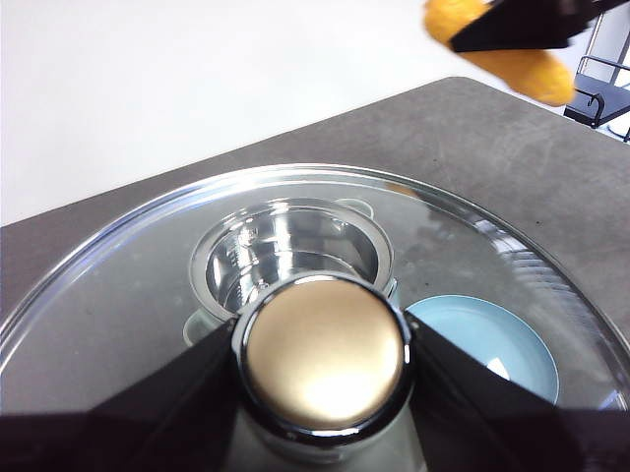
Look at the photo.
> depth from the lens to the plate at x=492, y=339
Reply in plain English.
565 mm, roughly.
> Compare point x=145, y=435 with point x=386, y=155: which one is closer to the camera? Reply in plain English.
Point x=145, y=435 is nearer.
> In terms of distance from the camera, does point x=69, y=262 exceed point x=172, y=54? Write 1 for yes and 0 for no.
0
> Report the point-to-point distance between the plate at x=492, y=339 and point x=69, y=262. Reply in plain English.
The distance is about 516 mm.
